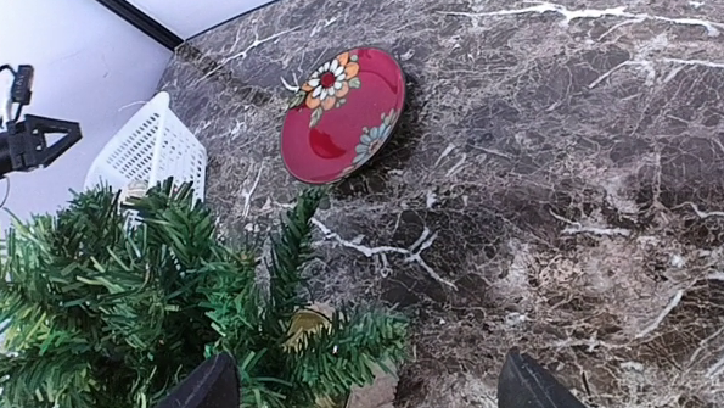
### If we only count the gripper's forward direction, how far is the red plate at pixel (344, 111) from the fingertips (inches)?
About 13.8 in.

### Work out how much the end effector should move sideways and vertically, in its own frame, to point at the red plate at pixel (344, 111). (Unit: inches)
Left by 1.0 in, down by 1.8 in.

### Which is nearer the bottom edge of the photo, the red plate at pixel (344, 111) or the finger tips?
The finger tips.

